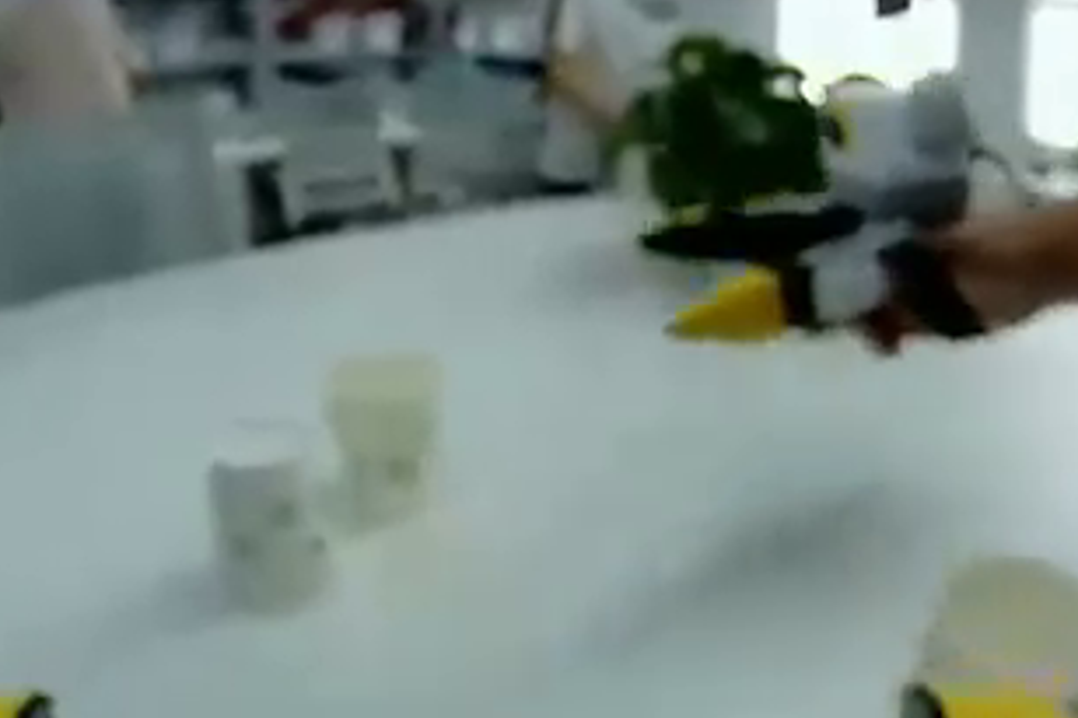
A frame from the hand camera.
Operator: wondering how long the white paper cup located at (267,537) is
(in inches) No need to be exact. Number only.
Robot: 4
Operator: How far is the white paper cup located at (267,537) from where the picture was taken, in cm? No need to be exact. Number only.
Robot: 35
